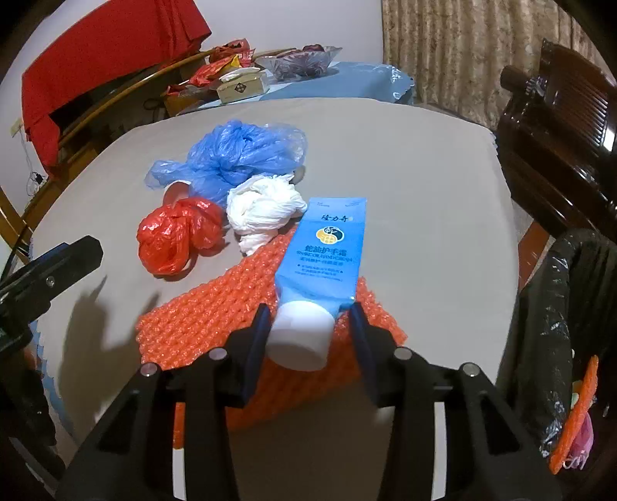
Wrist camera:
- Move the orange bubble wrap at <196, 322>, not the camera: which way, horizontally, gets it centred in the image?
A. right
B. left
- A
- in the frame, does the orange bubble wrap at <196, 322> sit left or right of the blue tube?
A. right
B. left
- B
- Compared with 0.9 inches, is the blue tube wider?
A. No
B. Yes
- B
